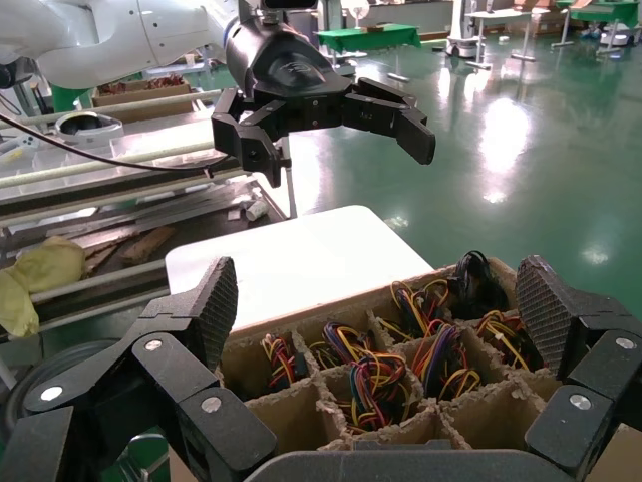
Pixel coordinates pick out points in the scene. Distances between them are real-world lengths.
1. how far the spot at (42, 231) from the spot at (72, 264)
roughly 1.5 ft
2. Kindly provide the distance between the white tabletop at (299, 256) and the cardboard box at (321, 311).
Close to 1.7 ft.
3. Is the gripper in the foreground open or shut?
The gripper in the foreground is open.
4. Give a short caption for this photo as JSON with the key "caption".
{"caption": "A robot gripper over a divided cardboard box of colourful wire bundles in a workshop"}
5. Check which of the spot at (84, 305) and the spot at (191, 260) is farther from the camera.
The spot at (84, 305), it's more distant.
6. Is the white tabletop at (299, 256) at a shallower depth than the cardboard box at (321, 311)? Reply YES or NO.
NO.
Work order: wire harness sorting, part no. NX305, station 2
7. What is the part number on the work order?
The part number is NX305.
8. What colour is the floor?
The floor is green.
